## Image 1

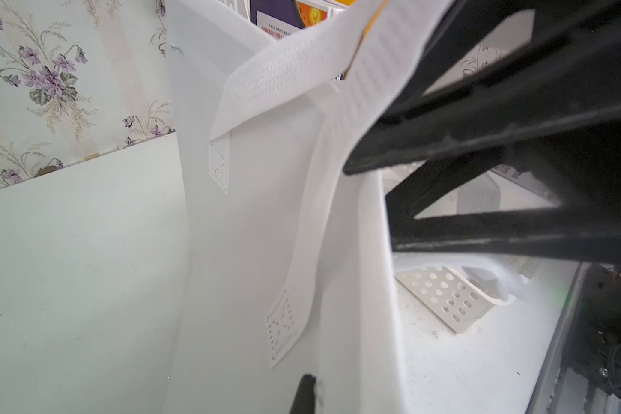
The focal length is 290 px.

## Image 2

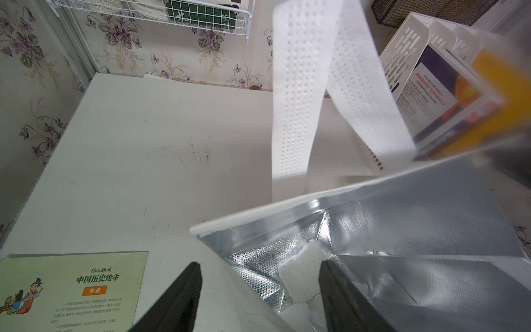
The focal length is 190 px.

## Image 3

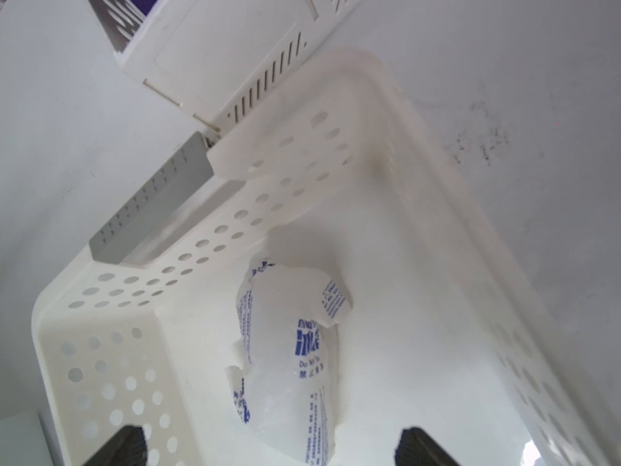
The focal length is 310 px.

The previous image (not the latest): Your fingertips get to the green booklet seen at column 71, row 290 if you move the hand 279 mm left, 190 mm down and 103 mm forward.
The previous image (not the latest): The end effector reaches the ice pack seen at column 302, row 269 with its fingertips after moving 70 mm right, 214 mm down and 150 mm forward.
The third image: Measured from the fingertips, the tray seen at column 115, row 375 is 140 mm away.
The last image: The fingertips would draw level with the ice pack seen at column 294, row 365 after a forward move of 55 mm.
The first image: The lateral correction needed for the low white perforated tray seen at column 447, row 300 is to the right.
